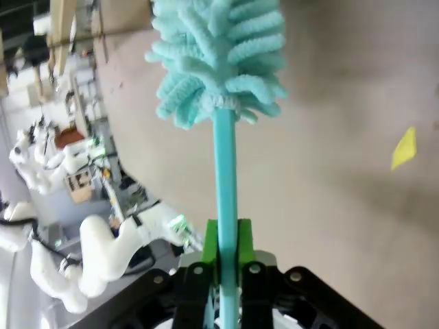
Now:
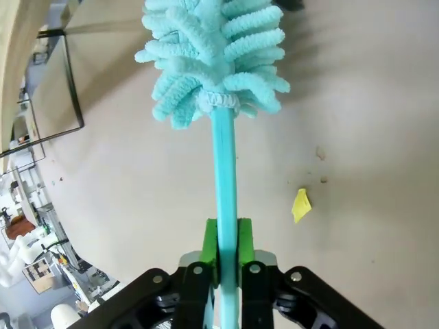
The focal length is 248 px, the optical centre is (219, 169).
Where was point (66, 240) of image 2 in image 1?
[115, 155]
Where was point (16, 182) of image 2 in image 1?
[72, 92]
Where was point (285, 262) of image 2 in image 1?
[362, 213]
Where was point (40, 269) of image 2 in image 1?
[81, 180]
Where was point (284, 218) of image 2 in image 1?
[380, 159]
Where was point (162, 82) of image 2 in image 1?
moved
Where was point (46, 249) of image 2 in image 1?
[92, 161]
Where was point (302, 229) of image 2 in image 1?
[396, 178]
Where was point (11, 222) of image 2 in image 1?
[61, 133]
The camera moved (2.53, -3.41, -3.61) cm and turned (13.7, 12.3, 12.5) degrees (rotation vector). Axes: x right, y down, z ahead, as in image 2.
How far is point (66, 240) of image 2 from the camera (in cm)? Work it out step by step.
Match in image 1: (115, 155)
Lens distortion: too large to triangulate
Depth ~ 180.2 cm
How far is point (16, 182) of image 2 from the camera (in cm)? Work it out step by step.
Match in image 1: (72, 92)
Lens distortion: too large to triangulate
Depth ~ 160.1 cm
